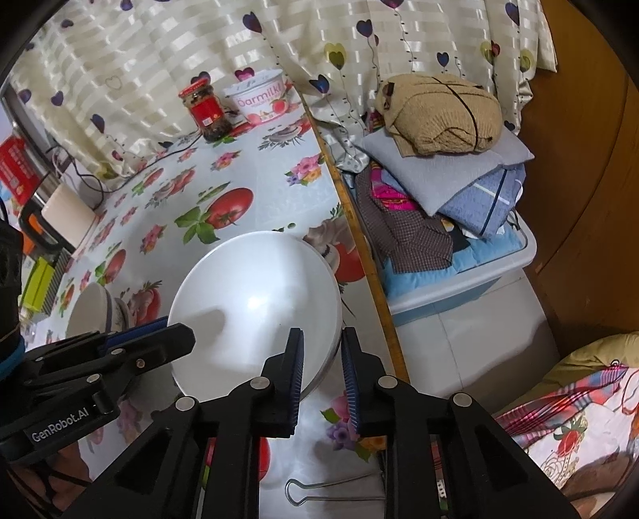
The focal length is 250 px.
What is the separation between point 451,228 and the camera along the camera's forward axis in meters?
0.512

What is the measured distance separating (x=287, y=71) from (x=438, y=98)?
0.317 meters

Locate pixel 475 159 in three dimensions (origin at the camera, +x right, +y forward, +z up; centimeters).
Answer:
(32.8, 40.0, 23.5)

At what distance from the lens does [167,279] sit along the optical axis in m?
0.244

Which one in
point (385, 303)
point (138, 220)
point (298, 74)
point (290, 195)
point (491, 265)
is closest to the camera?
point (385, 303)

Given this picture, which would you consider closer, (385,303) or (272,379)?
(272,379)

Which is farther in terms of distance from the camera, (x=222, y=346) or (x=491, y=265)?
(x=491, y=265)

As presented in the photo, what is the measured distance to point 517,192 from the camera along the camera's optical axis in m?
0.397

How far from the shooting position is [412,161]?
44.5 cm

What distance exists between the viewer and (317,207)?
0.757ft

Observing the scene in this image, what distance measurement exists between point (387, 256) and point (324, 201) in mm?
311

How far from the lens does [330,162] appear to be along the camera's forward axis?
25.9 cm

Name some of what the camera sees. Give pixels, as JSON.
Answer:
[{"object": "wire binder clip", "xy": [320, 493]}]

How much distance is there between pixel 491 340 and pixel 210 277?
0.900m

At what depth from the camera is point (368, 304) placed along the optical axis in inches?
6.51

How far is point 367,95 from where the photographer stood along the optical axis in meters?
0.485

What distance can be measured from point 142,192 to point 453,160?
0.672 metres

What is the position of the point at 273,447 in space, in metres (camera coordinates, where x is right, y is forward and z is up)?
(-0.031, 0.134, -0.120)
